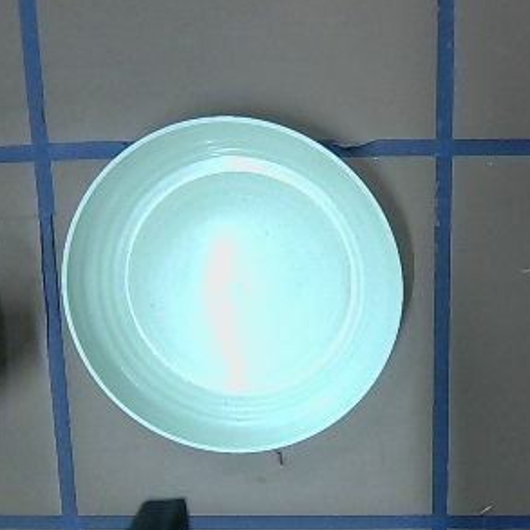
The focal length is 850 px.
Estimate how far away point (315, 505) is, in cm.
54.2
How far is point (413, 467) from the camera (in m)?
0.54
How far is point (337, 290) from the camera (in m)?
0.51
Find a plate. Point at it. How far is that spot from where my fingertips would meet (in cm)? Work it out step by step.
Where the fingertips would meet: pixel (442, 513), depth ≈ 15.9 cm
Plate: pixel (232, 275), depth ≈ 50.7 cm
Ahead = object depth - fingertip depth = 50.7 - 15.9 = 34.8 cm
Right of the fingertips ≈ -10.1 cm
Down from the fingertips ≈ -5.8 cm
Distance = √(ahead² + right² + down²) = √(34.8² + (-10.1)² + (-5.8)²) = 36.7 cm
